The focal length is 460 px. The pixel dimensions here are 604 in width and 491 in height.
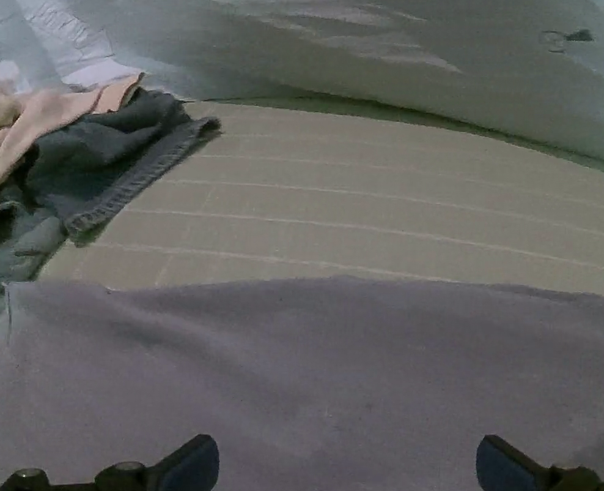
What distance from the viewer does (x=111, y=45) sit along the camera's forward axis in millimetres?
532

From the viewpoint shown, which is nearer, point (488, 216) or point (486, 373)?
point (486, 373)

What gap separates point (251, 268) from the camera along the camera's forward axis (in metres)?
0.32

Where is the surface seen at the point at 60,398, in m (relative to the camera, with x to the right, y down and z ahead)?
(-0.152, 0.086, 0.243)

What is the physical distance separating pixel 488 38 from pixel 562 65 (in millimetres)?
77

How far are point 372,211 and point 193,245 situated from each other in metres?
0.14

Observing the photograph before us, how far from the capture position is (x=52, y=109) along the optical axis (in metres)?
0.38

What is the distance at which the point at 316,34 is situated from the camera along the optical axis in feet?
1.44

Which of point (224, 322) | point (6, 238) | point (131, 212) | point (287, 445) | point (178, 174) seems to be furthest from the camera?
point (178, 174)

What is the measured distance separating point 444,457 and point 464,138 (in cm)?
35.2

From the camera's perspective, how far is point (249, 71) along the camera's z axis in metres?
0.51

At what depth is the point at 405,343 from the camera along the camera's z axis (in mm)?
262

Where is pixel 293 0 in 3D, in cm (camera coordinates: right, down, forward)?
(-1.4, -25.1, 41.9)

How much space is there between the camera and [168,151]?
44.1 centimetres

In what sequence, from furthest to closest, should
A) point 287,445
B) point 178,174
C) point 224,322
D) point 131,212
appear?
point 178,174 > point 131,212 > point 224,322 > point 287,445

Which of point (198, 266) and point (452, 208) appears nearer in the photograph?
point (198, 266)

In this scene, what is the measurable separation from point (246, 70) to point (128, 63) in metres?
0.18

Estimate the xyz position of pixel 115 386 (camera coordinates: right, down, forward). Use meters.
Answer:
(-0.113, 0.079, 0.248)

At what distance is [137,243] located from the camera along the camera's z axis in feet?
1.14

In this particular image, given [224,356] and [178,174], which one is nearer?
[224,356]

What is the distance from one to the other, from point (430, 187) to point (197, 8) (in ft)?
1.05

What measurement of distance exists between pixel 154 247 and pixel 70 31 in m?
0.40

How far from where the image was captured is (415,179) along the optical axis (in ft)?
1.31
